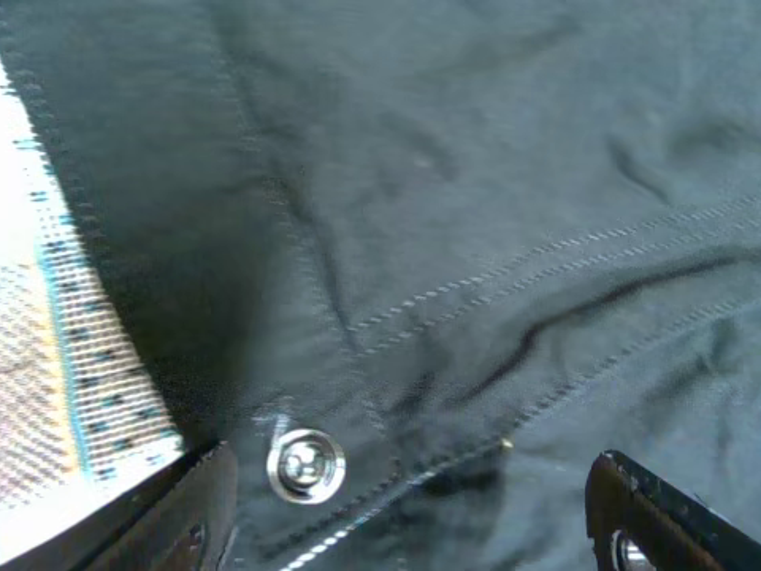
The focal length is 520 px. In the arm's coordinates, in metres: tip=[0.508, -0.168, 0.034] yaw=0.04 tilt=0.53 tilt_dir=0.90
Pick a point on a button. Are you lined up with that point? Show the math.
Button: at (306, 462)
Going straight down, the gripper lands at: (356, 409)
Offset right in the picture ≈ -0.013 m
Offset up in the picture ≈ -0.013 m
Picture right, in the arm's axes = (cos(yaw), sin(yaw)) = (cos(0.04), sin(0.04)) = (0.999, 0.040)
Picture up, in the arm's axes = (-sin(yaw), cos(yaw)) = (-0.040, 0.999)
Move = offset right × picture right + offset up × picture up = -0.013 × (0.999, 0.040) + (-0.013) × (-0.040, 0.999) = (-0.012, -0.014) m
New position = tip + move = (0.508, -0.168) + (-0.012, -0.014) = (0.496, -0.182) m
Distance to move = √((-0.012)² + (-0.014)²) = 0.018 m
Lined up (within 0.02 m)? 0.018 < 0.02, so yes
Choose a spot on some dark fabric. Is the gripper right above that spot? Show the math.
Dark fabric: at (474, 222)
Going straight down, the gripper lands at: (356, 409)
Offset right in the picture ≈ 0.033 m
Offset up in the picture ≈ 0.049 m
Picture right, in the arm's axes = (cos(yaw), sin(yaw)) = (cos(0.04), sin(0.04)) = (0.999, 0.040)
Picture up, in the arm's axes = (-sin(yaw), cos(yaw)) = (-0.040, 0.999)
Move = offset right × picture right + offset up × picture up = 0.033 × (0.999, 0.040) + 0.049 × (-0.040, 0.999) = (0.031, 0.050) m
New position = tip + move = (0.508, -0.168) + (0.031, 0.050) = (0.539, -0.118) m
Distance to move = √(0.031² + 0.050²) = 0.059 m
Lined up (within 0.02 m)? 0.059 ≥ 0.02, so no
